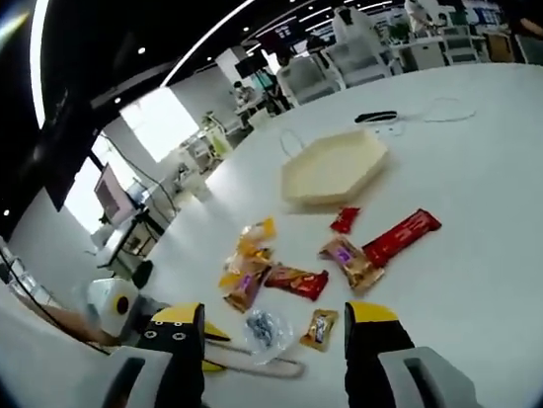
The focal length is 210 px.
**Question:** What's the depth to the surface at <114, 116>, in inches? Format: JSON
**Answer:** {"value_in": 137.2}

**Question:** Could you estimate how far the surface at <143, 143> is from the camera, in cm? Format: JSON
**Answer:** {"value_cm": 405.0}

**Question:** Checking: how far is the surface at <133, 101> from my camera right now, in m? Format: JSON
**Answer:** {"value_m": 3.803}

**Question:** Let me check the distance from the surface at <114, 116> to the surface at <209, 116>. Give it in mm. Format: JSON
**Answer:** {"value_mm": 2529}

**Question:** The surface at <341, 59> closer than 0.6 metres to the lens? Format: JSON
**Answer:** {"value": false}

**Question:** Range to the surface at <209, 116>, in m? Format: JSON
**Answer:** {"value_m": 3.497}

